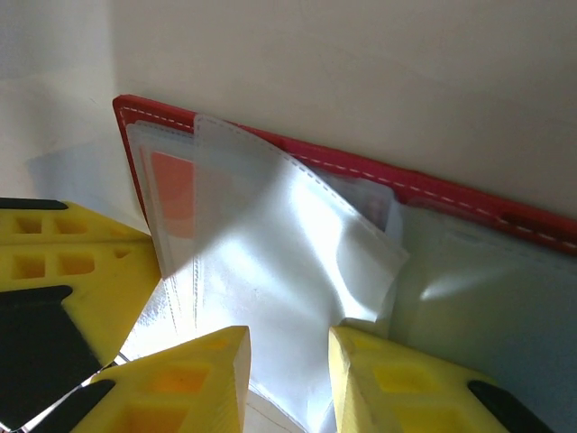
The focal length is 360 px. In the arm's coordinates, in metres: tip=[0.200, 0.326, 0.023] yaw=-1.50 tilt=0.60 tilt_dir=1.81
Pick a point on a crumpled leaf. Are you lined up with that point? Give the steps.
Crumpled leaf: at (270, 244)
Spot straight below the gripper: (304, 327)
Offset right in the image: about -0.011 m
Offset up in the image: about 0.024 m
Image right, in the arm's axes = (cos(yaw), sin(yaw)) = (cos(-1.50), sin(-1.50)) = (0.071, -0.997)
Image up, in the arm's axes = (-sin(yaw), cos(yaw)) = (0.997, 0.071)
Move = offset right * image right + offset up * image up = -0.011 * (0.071, -0.997) + 0.024 * (0.997, 0.071) = (0.023, 0.013) m
Goal = tip + move = (0.200, 0.326) + (0.023, 0.013) = (0.223, 0.339) m
Distance to move = sqrt(0.023^2 + 0.013^2) = 0.026 m
Lined up (within 0.02 m)? 0.026 >= 0.02, so no
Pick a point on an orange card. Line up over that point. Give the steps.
Orange card: at (172, 189)
Spot straight below the gripper: (304, 327)
Offset right in the image: about -0.046 m
Offset up in the image: about 0.030 m
Image right, in the arm's axes = (cos(yaw), sin(yaw)) = (cos(-1.50), sin(-1.50)) = (0.071, -0.997)
Image up, in the arm's axes = (-sin(yaw), cos(yaw)) = (0.997, 0.071)
Move = offset right * image right + offset up * image up = -0.046 * (0.071, -0.997) + 0.030 * (0.997, 0.071) = (0.027, 0.048) m
Goal = tip + move = (0.200, 0.326) + (0.027, 0.048) = (0.227, 0.374) m
Distance to move = sqrt(0.027^2 + 0.048^2) = 0.055 m
Lined up before the move (within 0.02 m)? 0.055 >= 0.02, so no
